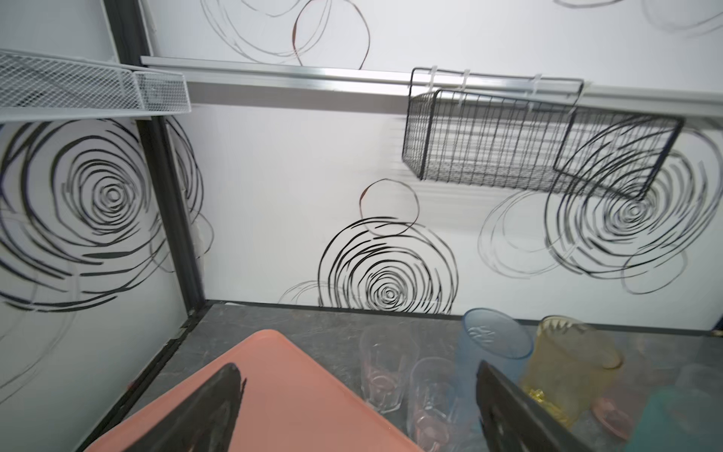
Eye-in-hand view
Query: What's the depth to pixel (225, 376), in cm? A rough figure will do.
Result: Around 8 centimeters.
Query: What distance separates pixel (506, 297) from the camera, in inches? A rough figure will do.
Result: Estimated at 23 inches.
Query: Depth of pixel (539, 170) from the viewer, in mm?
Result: Depth: 444 millimeters.
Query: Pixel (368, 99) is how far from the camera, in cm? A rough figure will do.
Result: I'd say 44 centimeters.
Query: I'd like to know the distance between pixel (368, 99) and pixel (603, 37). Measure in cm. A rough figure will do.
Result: Around 37 centimeters, point to point.
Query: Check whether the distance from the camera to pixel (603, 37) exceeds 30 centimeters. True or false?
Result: True
